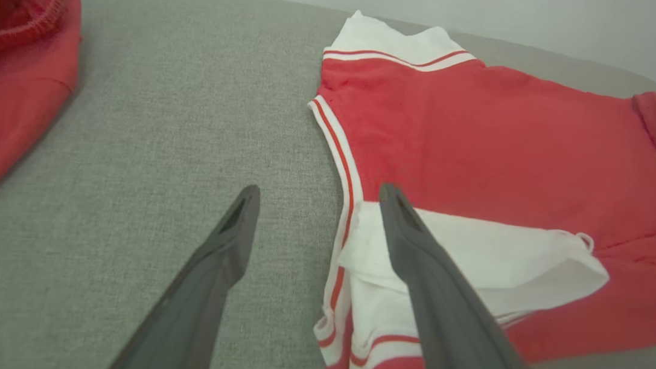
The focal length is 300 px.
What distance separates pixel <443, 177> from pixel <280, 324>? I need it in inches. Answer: Straight line: 6 inches.
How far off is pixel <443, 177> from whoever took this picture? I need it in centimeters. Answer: Close to 20 centimeters.
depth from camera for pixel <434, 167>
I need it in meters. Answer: 0.21 meters from the camera.
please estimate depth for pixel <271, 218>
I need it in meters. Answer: It's 0.16 meters away.
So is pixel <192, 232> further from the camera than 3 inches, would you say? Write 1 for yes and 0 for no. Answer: 1
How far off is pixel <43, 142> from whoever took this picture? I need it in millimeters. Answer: It's about 159 millimeters away.
